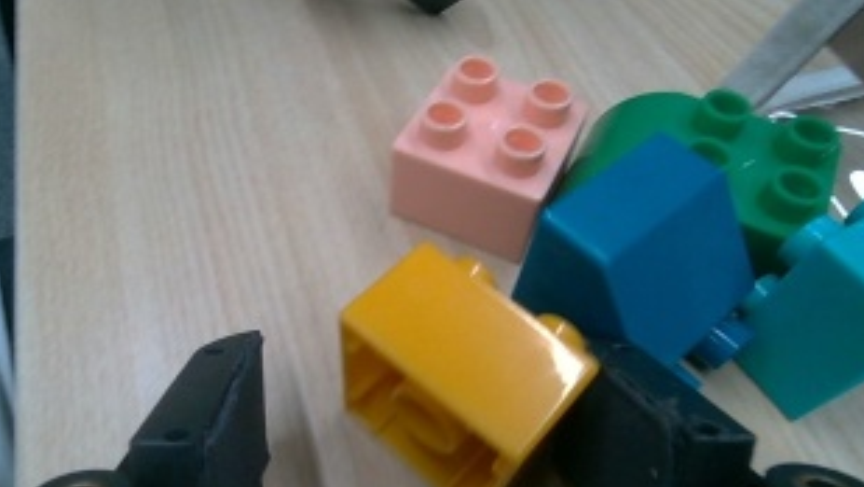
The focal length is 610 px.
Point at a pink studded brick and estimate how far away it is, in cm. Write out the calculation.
Position in the image: (490, 152)
Edges: (441, 233), (511, 83)
Size in pixels = sqrt((511 - 441)**2 + (233 - 83)**2) = 166 px
Actual size ~ 3.5 cm
Depth = focal length * actual size / size in pixels = 610 * 3.5 / 166 = 12.9 cm
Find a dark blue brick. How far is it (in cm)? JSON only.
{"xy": [641, 250], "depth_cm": 9.2}
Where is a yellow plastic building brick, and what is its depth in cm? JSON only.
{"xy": [462, 376], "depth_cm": 7.5}
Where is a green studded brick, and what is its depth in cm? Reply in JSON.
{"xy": [767, 155], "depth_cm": 11.7}
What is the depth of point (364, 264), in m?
0.129
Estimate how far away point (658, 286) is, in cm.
9.5
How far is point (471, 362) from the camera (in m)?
0.076
